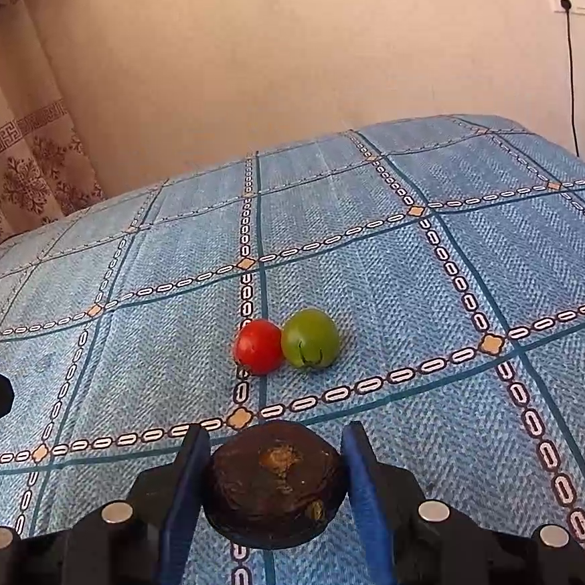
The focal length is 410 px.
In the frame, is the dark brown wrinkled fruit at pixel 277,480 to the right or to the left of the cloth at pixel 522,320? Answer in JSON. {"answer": "left"}
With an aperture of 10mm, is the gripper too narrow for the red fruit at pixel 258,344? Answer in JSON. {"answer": true}
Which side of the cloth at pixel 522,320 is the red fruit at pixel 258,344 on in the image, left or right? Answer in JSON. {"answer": "left"}
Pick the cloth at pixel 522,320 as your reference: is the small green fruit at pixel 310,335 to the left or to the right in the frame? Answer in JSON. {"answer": "left"}
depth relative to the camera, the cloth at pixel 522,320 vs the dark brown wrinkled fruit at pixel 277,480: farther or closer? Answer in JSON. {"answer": "farther"}
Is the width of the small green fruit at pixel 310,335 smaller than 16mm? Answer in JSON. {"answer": false}
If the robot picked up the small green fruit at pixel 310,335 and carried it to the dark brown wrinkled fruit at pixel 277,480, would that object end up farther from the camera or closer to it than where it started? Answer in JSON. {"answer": "closer"}
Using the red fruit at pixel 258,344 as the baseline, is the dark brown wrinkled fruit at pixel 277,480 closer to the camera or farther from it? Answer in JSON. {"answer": "closer"}
